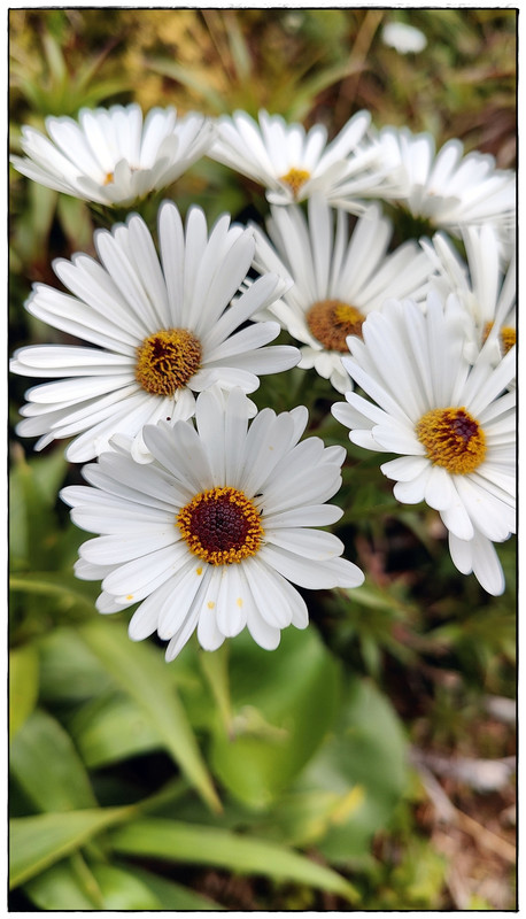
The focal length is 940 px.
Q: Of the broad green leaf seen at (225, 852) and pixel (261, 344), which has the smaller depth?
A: pixel (261, 344)
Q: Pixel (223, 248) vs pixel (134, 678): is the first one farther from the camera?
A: No.
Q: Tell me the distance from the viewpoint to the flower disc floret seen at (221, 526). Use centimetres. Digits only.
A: 17.7
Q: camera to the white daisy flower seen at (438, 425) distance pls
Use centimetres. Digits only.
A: 18.1
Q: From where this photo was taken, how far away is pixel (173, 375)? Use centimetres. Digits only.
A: 18.4
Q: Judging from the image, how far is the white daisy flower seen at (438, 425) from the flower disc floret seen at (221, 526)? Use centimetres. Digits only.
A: 4.6
